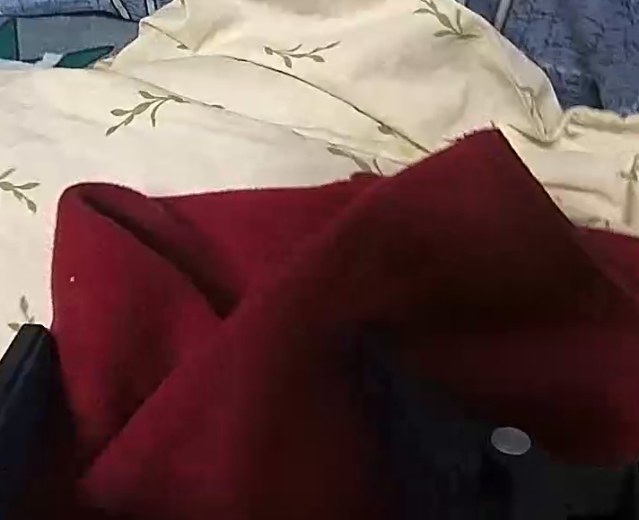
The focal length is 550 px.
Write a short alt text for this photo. A folded piece of red fabric lies in front of rumpled cream bedding with a leafy print, with dark gripper parts at the edge of the view.
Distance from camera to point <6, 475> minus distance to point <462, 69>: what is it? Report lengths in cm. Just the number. -10
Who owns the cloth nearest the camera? The photo can't tell us that.
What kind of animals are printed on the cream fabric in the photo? The print on the cream fabric isn't animals; it shows small leafy sprigs.
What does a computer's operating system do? It manages the computer's hardware and lets other programs run on it.
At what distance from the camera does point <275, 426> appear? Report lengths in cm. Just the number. 10
